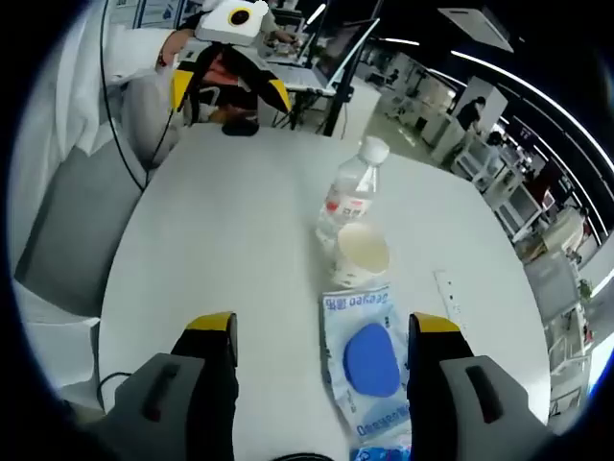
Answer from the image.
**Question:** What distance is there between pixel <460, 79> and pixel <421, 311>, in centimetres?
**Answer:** 588.1 cm

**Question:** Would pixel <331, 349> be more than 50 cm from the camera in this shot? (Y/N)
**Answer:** N

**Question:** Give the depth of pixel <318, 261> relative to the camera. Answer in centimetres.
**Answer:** 29.9 cm

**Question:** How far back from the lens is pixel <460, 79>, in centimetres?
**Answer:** 314.8 cm

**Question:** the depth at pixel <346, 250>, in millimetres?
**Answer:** 228 mm

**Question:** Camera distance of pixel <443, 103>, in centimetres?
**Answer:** 357.1 cm

